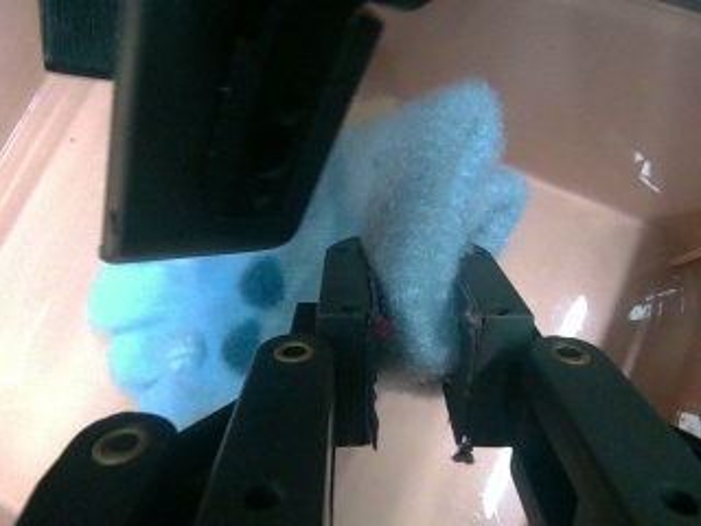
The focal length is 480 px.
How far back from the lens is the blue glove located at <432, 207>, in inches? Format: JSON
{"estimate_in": 3.6}
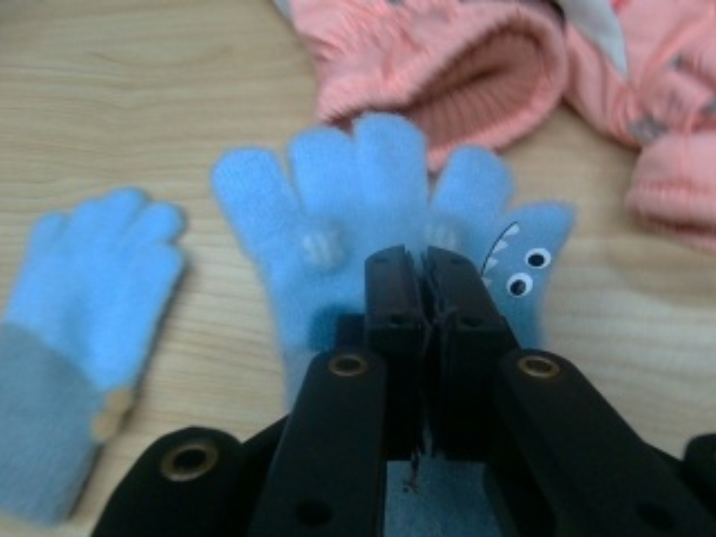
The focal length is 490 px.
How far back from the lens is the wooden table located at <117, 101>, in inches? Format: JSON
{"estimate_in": 10.7}
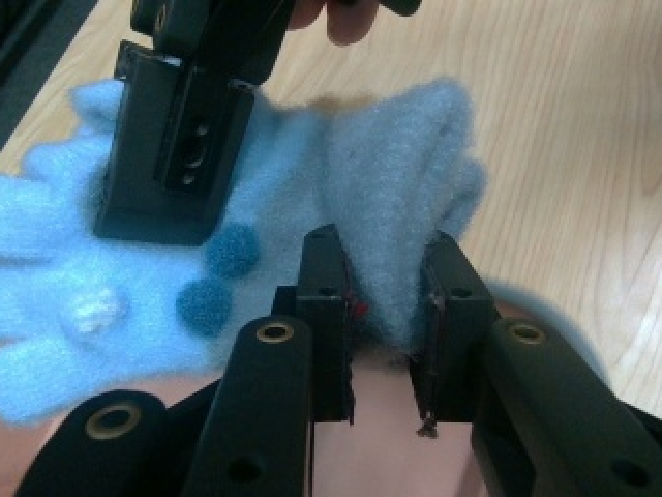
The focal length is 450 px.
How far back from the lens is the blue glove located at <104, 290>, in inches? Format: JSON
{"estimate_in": 4.8}
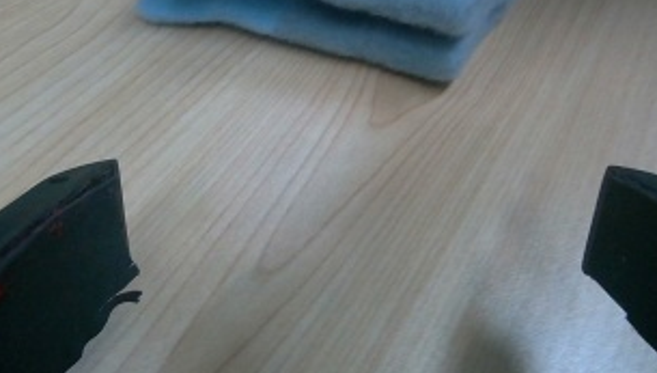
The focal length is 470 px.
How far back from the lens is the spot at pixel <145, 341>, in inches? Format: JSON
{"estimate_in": 4.3}
